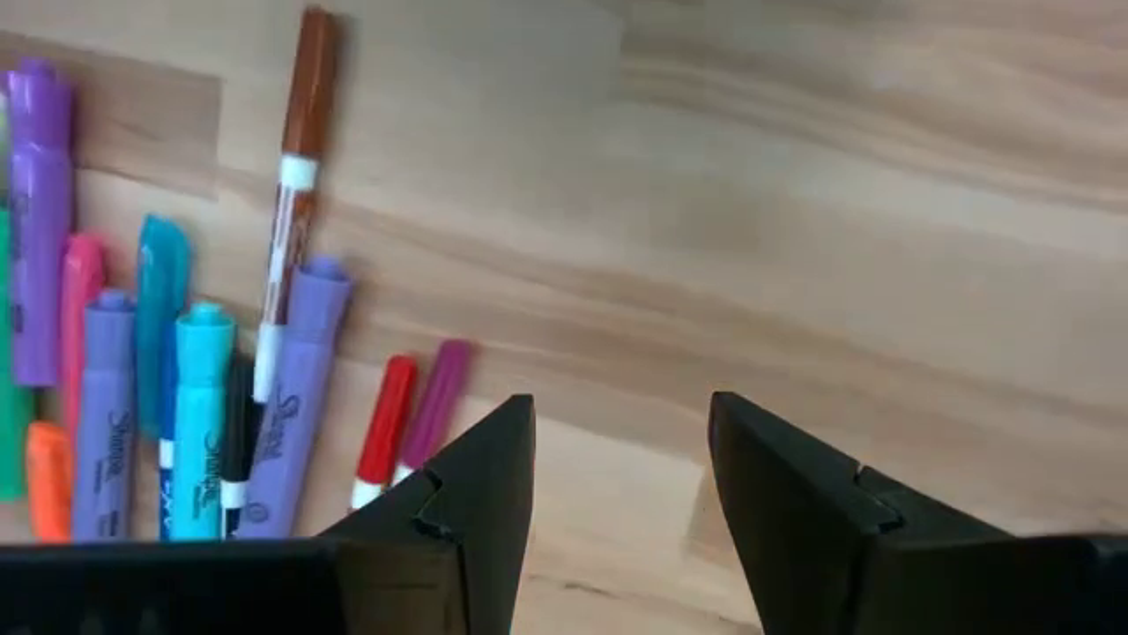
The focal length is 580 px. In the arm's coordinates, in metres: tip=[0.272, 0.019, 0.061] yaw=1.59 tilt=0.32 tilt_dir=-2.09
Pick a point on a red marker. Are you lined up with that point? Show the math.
Red marker: at (383, 420)
Spot straight below the gripper: (673, 332)
Error right in the image ≈ -0.095 m
Error up in the image ≈ -0.034 m
Image right, in the arm's axes = (cos(yaw), sin(yaw)) = (cos(1.59), sin(1.59)) = (-0.019, 1.000)
Image up, in the arm's axes = (-sin(yaw), cos(yaw)) = (-1.000, -0.019)
Move = error right × image right + error up × image up = -0.095 × (-0.019, 1.000) + (-0.034) × (-1.000, -0.019) = (0.036, -0.094) m
New position = tip + move = (0.272, 0.019) + (0.036, -0.094) = (0.308, -0.075) m
Distance to move = √(0.036² + (-0.094)²) = 0.101 m
Lined up (within 0.02 m)? 0.101 ≥ 0.02, so no
